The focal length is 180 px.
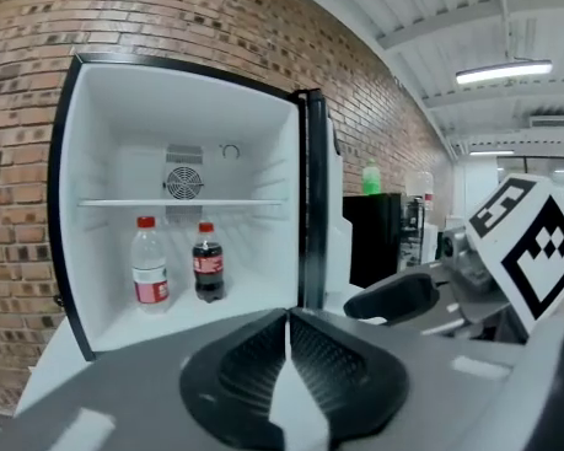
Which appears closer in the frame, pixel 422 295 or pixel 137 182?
pixel 422 295

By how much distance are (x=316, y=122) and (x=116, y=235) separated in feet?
1.598

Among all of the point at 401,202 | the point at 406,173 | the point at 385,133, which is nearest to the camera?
the point at 401,202

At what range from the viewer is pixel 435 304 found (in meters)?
0.105

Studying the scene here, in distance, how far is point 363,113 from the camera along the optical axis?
3.702ft

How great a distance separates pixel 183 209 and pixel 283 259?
27.1cm

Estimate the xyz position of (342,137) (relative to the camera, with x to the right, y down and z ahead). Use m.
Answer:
(0.359, -0.526, 1.011)

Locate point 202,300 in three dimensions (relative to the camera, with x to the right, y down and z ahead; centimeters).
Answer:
(-16.6, 15.7, 35.6)

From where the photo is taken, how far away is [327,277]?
1.231ft

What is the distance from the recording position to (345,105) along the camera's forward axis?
1.013 meters

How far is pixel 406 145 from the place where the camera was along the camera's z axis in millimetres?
1644

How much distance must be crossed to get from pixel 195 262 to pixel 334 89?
1.181 meters

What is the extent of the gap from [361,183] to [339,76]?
72.1 cm

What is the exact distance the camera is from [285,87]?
2.458 feet

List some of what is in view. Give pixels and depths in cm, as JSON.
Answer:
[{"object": "red label", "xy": [150, 291], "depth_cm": 27.5}, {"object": "dark cola bottle", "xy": [207, 266], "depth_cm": 33.5}]

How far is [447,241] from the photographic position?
4.92 inches

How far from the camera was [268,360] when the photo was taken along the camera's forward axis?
0.091 meters
